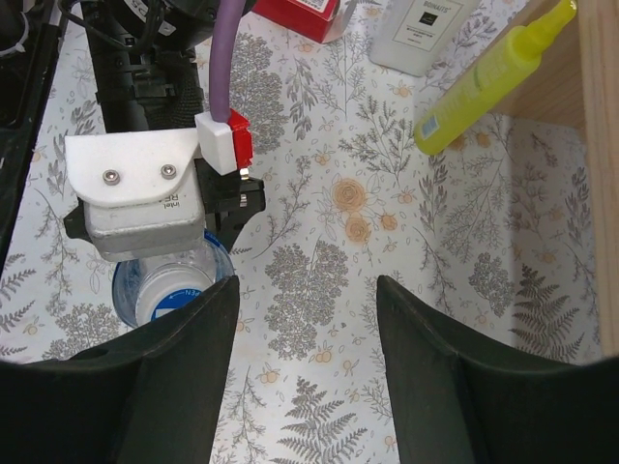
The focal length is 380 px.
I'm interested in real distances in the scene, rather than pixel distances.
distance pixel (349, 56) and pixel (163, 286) 42 cm
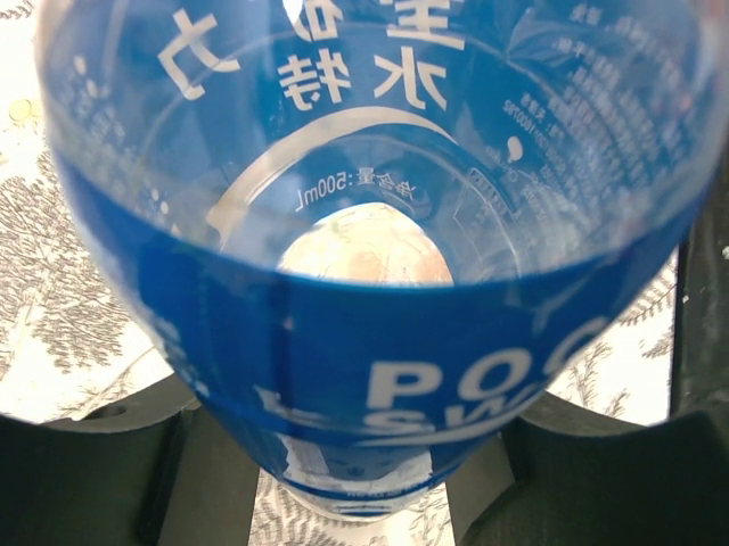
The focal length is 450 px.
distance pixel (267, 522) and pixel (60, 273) 14 cm
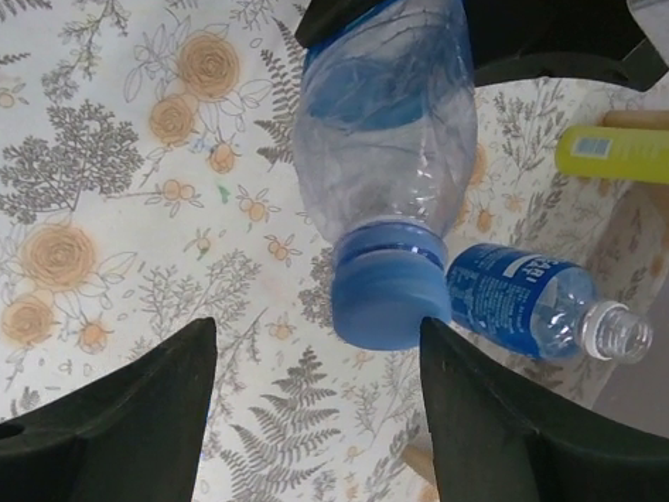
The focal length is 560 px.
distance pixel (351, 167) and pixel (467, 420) 9 cm
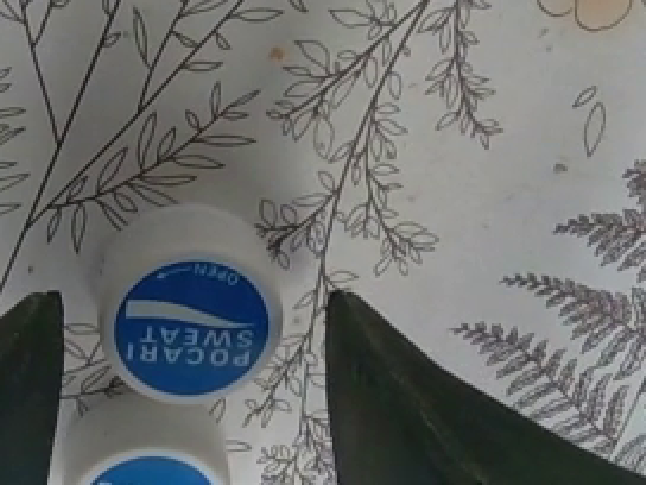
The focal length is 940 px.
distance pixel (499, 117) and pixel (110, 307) 7 cm
